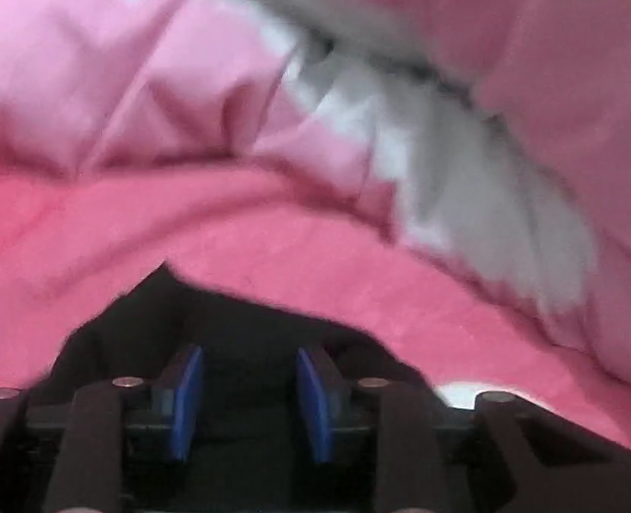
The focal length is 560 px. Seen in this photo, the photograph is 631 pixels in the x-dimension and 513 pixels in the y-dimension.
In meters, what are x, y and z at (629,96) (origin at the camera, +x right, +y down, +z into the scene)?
(0.092, -0.044, 0.142)

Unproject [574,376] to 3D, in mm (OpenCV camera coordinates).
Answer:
(102, 47, 201)

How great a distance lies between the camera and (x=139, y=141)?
0.658 feet

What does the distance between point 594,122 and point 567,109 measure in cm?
1.0

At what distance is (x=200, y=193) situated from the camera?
20.8 centimetres

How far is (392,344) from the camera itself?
0.642 feet

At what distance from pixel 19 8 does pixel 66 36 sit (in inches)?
1.00

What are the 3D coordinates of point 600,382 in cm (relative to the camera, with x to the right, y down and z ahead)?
(11.4, 5.1, 20.1)

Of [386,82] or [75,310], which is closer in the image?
[75,310]

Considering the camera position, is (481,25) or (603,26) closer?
(603,26)

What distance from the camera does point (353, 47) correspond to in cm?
21.4

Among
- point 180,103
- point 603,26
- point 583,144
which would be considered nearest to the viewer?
point 603,26

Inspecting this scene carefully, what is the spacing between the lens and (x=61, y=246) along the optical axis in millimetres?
184

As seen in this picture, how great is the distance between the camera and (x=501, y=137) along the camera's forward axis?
0.684ft

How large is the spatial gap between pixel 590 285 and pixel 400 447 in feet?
0.497

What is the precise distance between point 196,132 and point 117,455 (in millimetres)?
157

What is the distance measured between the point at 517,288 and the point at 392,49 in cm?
10.4

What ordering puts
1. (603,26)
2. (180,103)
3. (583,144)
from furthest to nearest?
(180,103)
(583,144)
(603,26)

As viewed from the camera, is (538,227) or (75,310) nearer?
(75,310)

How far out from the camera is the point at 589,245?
190 millimetres

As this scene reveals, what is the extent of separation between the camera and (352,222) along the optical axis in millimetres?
227

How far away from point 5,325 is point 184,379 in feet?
0.326

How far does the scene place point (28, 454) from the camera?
0.243ft
